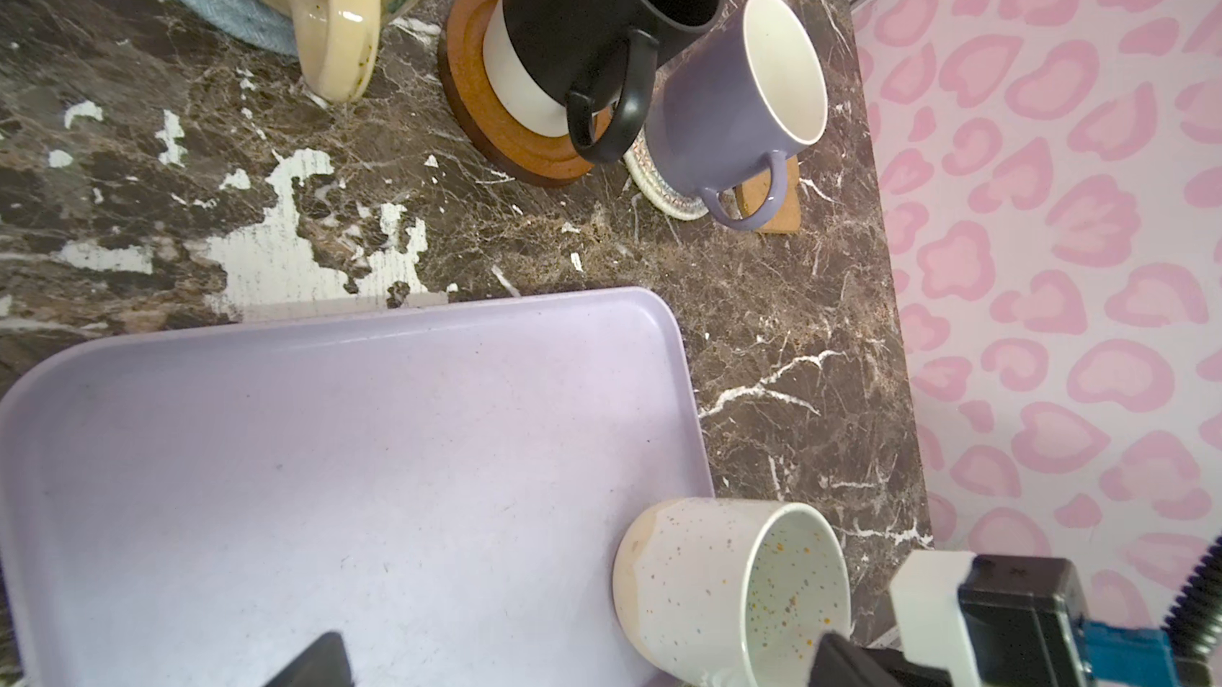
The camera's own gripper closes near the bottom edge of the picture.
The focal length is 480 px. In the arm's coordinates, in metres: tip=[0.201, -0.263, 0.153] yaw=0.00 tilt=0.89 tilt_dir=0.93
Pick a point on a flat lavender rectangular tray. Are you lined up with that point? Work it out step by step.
Flat lavender rectangular tray: pixel (313, 477)
Spot straight below the gripper: (371, 572)
Gap right in the picture: about -0.026 m
Gap up in the picture: about 0.037 m
Picture right, in the arm's axes = (cos(yaw), sin(yaw)) = (cos(0.00), sin(0.00)) = (1.000, 0.000)
Picture up, in the arm's axes = (-sin(yaw), cos(yaw)) = (0.000, 1.000)
Move = gap right * picture right + gap up * picture up = -0.026 * (1.000, 0.000) + 0.037 * (0.000, 1.000) = (-0.026, 0.037) m
Target = tip + move = (0.201, -0.263) + (-0.026, 0.037) = (0.175, -0.226) m
Distance to move = sqrt((-0.026)^2 + 0.037^2) = 0.045 m
Lined up (within 0.02 m)? 0.045 >= 0.02, so no
